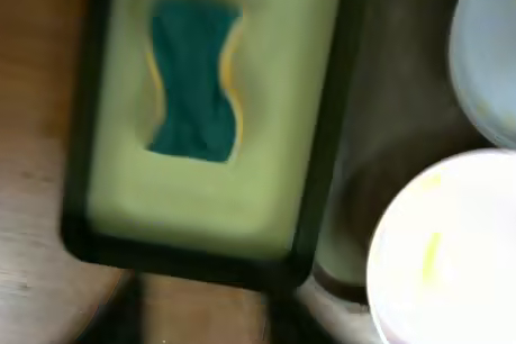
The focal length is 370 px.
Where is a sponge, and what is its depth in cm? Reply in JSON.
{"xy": [190, 74], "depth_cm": 25.6}
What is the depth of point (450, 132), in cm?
28.4
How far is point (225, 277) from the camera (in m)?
0.30
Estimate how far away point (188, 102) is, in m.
0.26
